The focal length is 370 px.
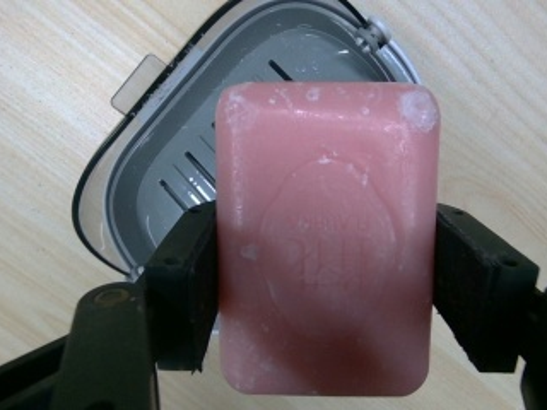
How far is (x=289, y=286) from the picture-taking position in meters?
0.084

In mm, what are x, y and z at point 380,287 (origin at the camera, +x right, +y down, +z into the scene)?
(24, 19, 82)

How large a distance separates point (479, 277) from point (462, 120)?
125 millimetres

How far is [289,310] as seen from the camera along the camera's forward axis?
0.277 feet

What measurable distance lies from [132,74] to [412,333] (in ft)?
0.532

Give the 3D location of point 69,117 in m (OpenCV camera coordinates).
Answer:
(-0.098, -0.042, 0.183)

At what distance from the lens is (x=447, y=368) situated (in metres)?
0.203

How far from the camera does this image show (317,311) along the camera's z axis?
0.276ft

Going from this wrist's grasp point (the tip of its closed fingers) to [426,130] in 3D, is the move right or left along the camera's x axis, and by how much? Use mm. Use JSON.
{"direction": "right", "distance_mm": 18}

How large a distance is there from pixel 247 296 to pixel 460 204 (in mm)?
139

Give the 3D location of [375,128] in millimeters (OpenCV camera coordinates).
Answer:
(21, -16, 77)

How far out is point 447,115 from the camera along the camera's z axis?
171 millimetres

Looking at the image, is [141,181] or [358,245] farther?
[141,181]

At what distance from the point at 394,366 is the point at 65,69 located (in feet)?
0.608

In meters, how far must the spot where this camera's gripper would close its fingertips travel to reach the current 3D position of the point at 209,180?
0.061

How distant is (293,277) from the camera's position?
84 mm

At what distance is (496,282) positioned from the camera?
6.7 cm

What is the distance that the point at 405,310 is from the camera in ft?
0.271

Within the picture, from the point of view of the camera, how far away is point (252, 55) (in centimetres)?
14.6

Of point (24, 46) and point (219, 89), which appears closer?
point (219, 89)

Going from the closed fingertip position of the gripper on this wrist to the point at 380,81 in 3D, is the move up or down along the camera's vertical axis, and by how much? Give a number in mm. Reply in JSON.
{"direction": "up", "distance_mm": 53}

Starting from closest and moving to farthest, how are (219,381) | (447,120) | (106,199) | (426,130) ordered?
1. (426,130)
2. (106,199)
3. (447,120)
4. (219,381)

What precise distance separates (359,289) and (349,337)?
12mm

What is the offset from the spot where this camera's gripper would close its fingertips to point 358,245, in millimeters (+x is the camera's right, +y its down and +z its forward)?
(5, 2, -31)

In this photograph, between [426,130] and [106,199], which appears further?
[106,199]

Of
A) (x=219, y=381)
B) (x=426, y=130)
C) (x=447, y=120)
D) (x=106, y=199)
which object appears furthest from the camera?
(x=219, y=381)

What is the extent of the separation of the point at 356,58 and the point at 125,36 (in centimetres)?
10.6
